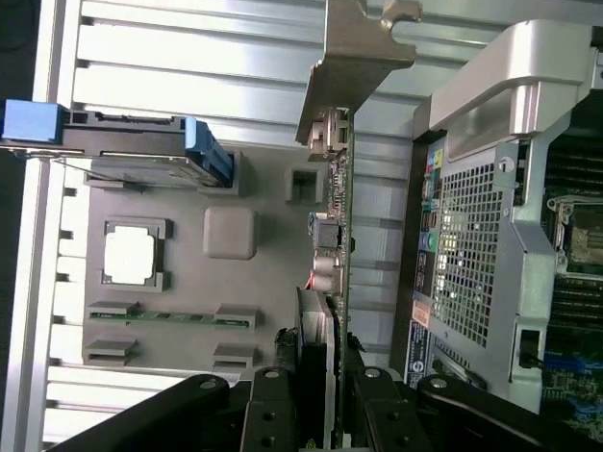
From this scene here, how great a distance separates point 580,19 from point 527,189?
27.8 centimetres

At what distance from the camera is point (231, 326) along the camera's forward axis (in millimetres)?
325

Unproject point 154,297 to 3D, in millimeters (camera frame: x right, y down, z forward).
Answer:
(-136, 66, 348)

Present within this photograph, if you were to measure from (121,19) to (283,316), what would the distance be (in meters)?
0.319

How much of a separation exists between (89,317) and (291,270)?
0.179m

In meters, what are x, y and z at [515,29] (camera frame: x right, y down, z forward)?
(0.113, -0.104, 0.199)

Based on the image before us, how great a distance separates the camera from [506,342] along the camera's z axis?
200 millimetres

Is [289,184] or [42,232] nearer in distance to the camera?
[289,184]

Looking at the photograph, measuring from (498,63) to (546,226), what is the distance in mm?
200

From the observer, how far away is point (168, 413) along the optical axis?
0.280 feet

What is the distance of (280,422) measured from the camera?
3.18 inches

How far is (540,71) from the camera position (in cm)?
19.3

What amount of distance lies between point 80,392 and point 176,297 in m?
0.133

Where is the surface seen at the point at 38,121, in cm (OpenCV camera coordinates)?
(-13.6, -5.4, 19.3)

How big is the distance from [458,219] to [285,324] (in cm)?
18.0

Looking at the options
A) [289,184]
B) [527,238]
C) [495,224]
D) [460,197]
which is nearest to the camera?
[527,238]

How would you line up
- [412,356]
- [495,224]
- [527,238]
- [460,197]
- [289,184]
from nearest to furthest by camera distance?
[527,238] < [495,224] < [460,197] < [289,184] < [412,356]

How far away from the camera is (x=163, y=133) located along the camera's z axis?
198mm

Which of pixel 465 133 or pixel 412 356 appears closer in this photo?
pixel 465 133

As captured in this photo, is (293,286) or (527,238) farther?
(293,286)

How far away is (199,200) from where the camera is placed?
0.349 meters

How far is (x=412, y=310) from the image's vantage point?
344 millimetres

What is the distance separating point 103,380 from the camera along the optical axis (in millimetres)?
355
